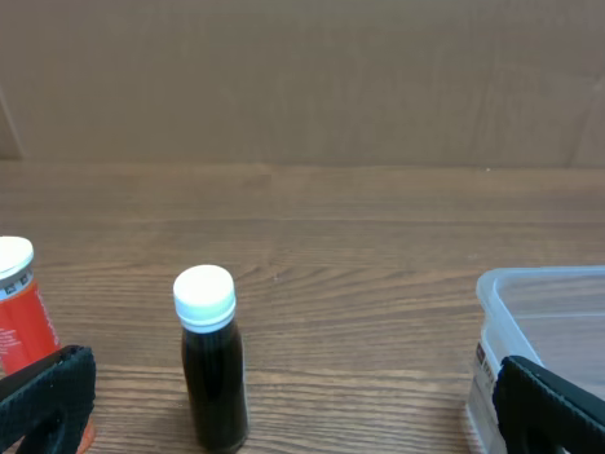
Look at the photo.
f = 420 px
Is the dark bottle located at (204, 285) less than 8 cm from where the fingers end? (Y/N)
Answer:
N
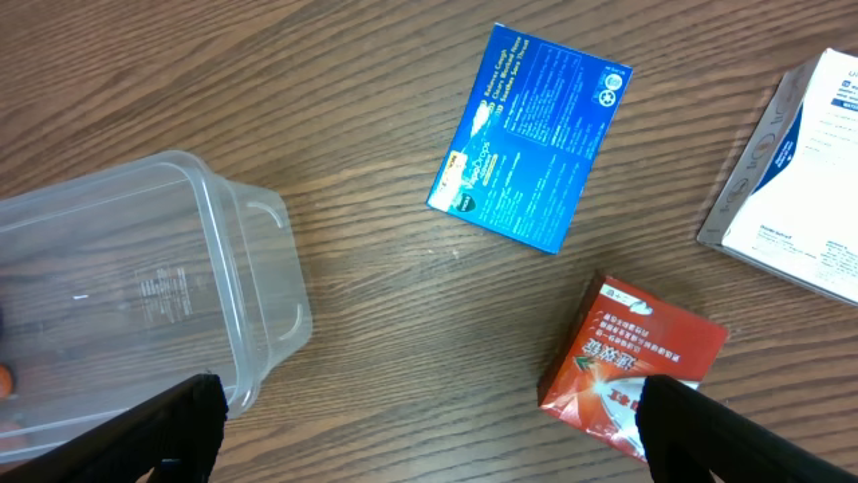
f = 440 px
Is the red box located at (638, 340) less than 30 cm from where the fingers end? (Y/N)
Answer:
Y
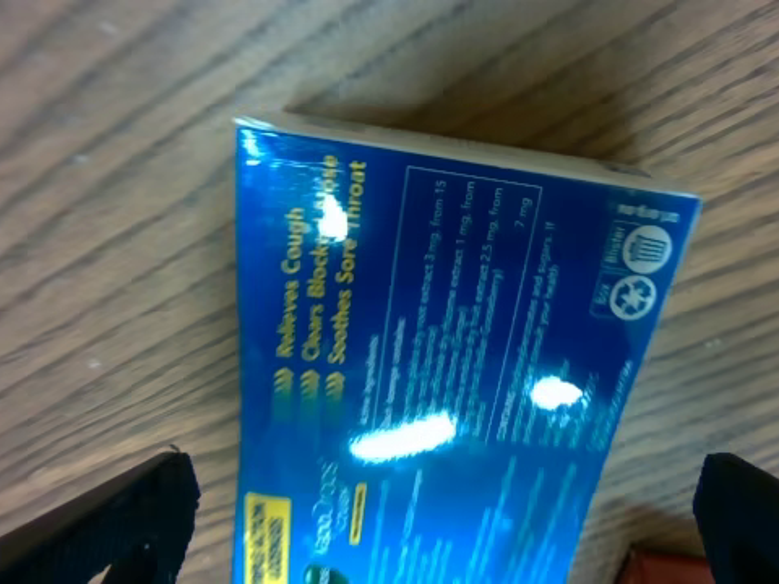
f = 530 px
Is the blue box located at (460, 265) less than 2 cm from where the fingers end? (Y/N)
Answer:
N
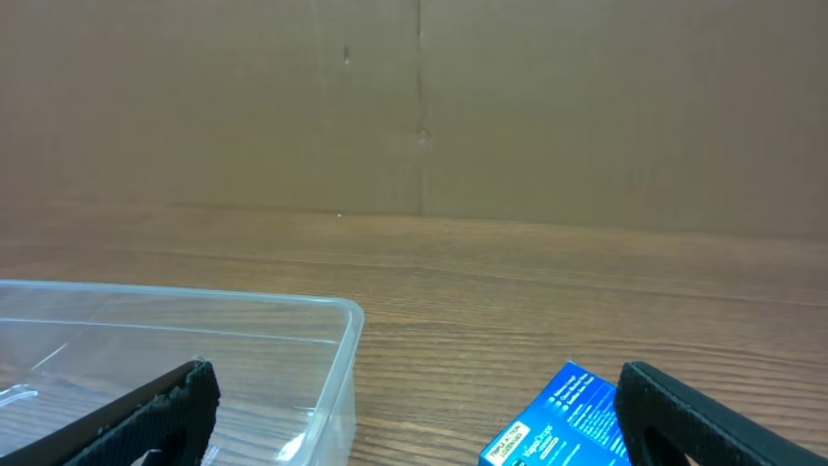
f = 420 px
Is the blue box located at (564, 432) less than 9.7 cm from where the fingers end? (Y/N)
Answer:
N
